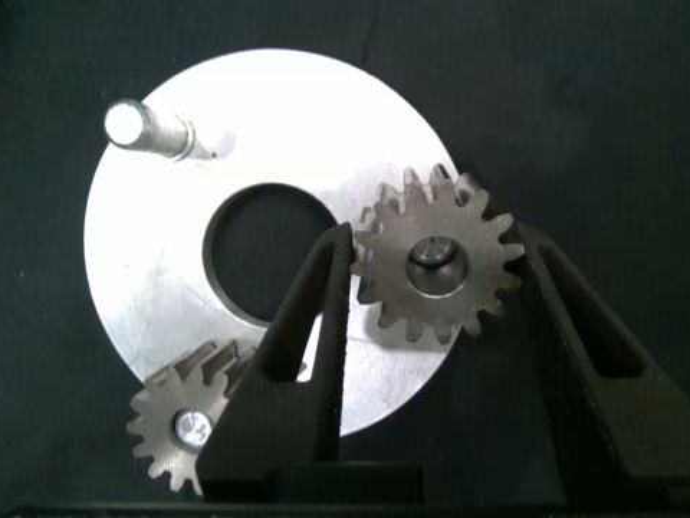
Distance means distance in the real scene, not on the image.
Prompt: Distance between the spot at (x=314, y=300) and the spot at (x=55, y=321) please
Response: ~13.9 centimetres

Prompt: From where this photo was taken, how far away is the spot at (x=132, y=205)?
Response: ~17.1 centimetres

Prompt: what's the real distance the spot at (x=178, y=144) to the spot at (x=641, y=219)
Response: ~15.7 centimetres

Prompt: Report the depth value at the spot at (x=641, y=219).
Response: ~15.0 centimetres

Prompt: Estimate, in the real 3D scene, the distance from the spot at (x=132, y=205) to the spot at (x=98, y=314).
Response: ~4.3 centimetres

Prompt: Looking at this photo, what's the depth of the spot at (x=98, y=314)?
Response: ~17.9 centimetres

